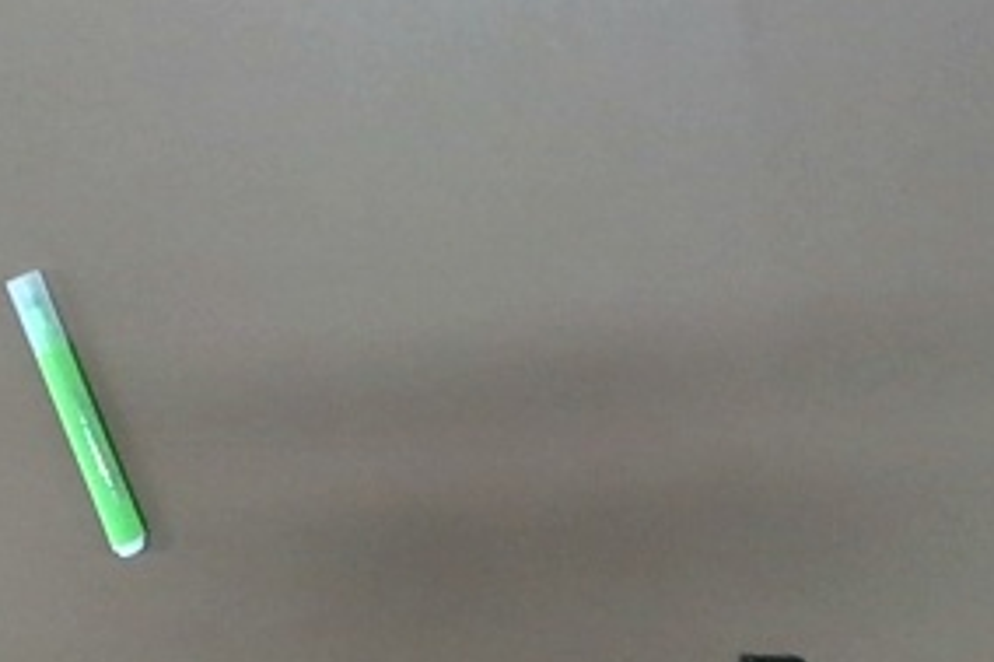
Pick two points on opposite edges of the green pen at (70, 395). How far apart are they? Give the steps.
Physical size ≈ 13.3 cm
Endpoints: (22, 275), (135, 554)
Size in pixels = √((135 − 22)² + (554 − 275)²) = 301 px
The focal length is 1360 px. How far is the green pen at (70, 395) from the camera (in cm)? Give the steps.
Depth = focal length × physical size ÷ size in pixels = 1360 × 13.3 ÷ 301 = 60.1 cm
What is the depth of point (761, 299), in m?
0.569
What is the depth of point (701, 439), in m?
0.576
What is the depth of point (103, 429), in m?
0.600
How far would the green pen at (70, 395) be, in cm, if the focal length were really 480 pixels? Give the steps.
Depth = focal length × physical size ÷ size in pixels = 480 × 13.3 ÷ 301 = 21.2 cm
